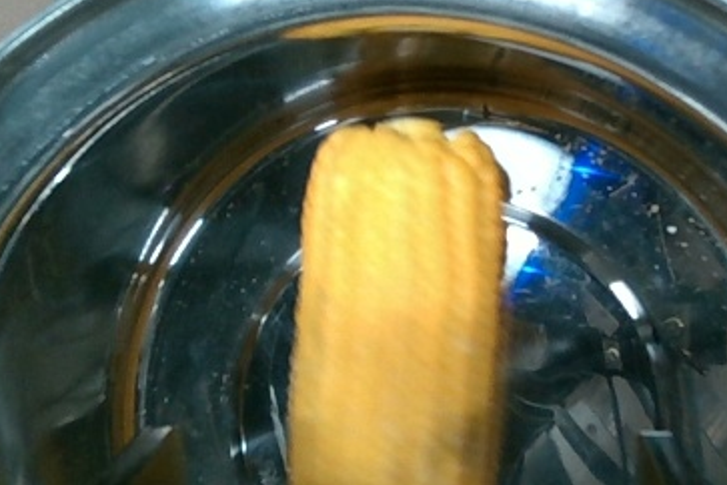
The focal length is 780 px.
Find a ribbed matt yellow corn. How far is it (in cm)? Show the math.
Location: (395, 365)
Edge pixels: (290, 380), (502, 388)
Apparent span = √((502 − 290)² + (388 − 380)²) = 212 px
True span ≈ 4.6 cm
Depth = focal length × true span / apparent span = 780 × 4.6 / 212 = 16.9 cm
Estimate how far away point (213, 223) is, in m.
0.194
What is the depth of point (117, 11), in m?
0.136
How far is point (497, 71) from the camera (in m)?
0.175
